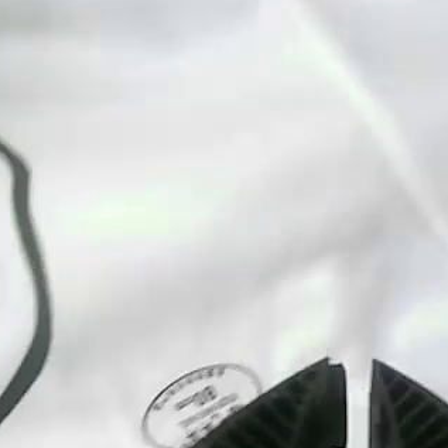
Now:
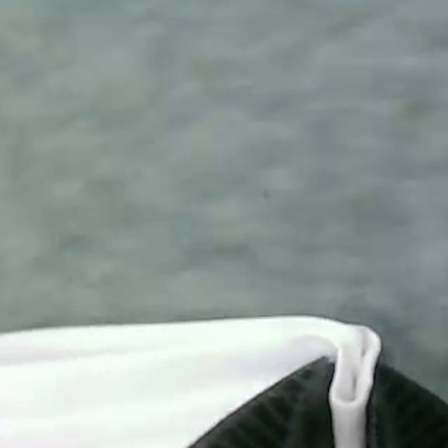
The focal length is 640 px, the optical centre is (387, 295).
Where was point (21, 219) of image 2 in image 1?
out of view
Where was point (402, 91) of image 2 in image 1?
out of view
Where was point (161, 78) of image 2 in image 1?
out of view
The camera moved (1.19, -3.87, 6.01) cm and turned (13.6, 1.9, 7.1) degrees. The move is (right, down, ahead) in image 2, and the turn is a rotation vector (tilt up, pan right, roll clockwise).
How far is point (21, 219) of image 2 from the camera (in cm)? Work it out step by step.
Same point in image 1: out of view, so can't triangulate
Depth ≈ 11.8 cm
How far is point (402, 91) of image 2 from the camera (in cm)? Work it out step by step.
Same point in image 1: out of view, so can't triangulate
Depth ≈ 12.2 cm
